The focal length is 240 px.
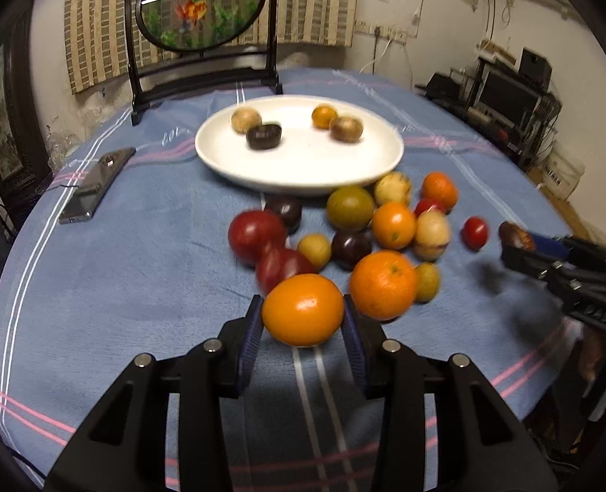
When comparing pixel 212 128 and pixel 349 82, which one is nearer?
pixel 212 128

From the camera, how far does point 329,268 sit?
0.178 metres

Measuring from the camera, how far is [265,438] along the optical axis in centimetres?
9.5

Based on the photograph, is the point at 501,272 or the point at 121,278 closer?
the point at 121,278

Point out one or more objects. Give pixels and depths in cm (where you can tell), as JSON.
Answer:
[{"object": "phone", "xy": [96, 185]}, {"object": "small orange fruit", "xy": [303, 309], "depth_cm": 9.6}]

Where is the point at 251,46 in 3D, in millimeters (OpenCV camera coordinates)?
(-244, -946, 821)

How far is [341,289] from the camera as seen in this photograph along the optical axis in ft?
0.549

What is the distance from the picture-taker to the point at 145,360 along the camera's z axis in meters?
0.062

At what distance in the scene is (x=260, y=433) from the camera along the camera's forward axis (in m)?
0.097

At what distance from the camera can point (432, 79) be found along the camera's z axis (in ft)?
3.180

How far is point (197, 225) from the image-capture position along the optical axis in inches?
7.70

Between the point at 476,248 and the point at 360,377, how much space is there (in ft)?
0.634

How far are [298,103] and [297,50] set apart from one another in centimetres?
92.2

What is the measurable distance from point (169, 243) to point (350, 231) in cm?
14.9

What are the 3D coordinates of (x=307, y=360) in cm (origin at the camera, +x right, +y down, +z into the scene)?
(0.3, 6.9, 13.2)

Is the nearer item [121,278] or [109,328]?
[109,328]

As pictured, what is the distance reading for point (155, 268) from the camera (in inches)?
6.53

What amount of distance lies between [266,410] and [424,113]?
0.587 m
